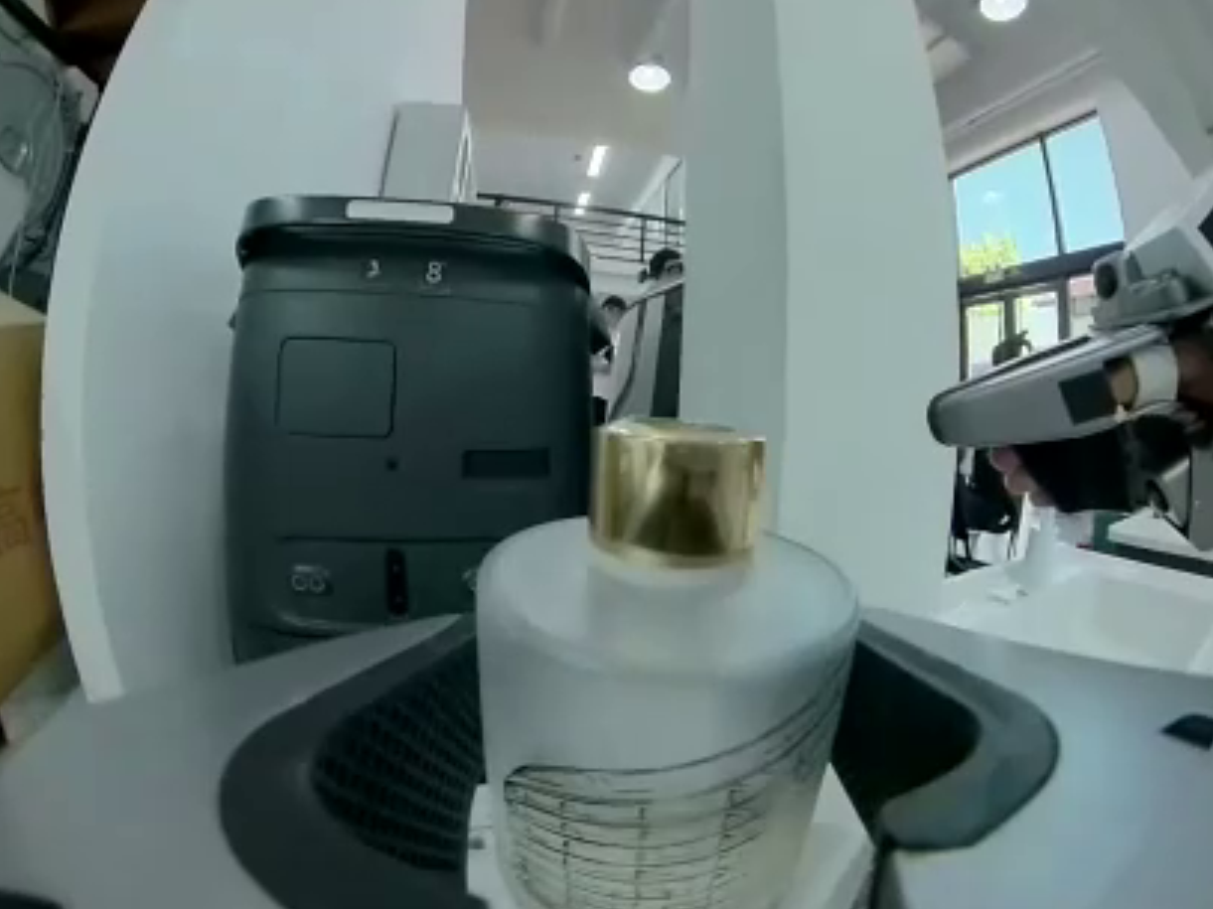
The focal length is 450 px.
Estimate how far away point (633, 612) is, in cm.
7.9
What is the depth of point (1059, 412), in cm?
12.7
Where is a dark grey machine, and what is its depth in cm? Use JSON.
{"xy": [388, 421], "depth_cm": 49.6}
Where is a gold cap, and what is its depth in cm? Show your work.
Location: (681, 493)
Opposite edges: (595, 485), (758, 500)
Size in the image = sqrt((758 - 595)^2 + (500 - 485)^2) = 164 px
Physical size: about 3.3 cm
Depth = focal length * physical size / size in the image = 450 * 3.3 / 164 = 9.1 cm
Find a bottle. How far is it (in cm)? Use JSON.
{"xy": [666, 740], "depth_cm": 7.2}
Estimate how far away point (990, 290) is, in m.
4.506
